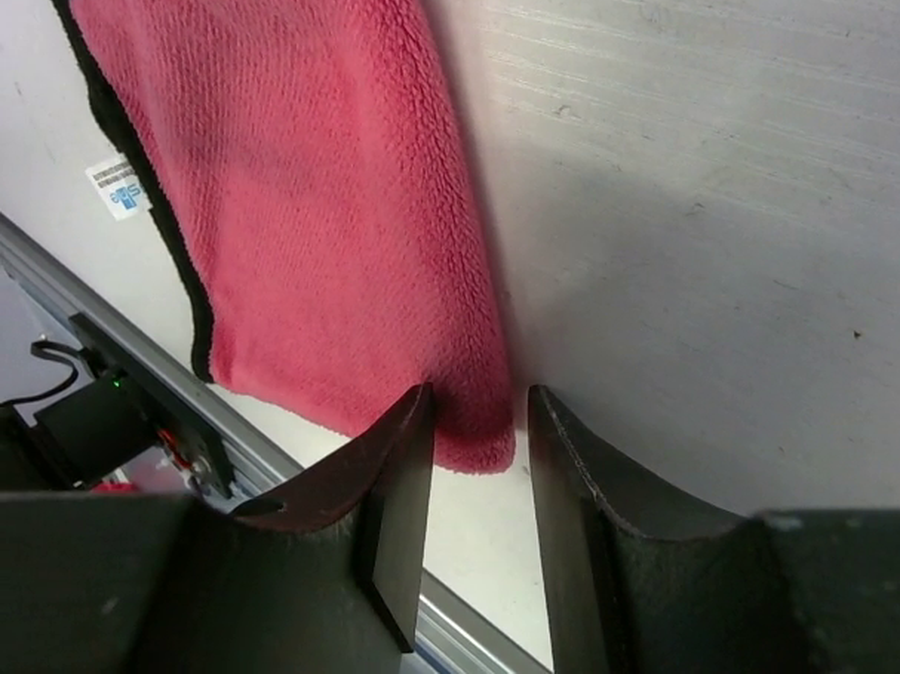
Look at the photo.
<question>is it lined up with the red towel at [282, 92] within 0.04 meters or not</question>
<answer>Nope.</answer>
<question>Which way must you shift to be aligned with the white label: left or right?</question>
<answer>Left.</answer>
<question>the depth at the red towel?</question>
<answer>Roughly 0.134 meters.</answer>
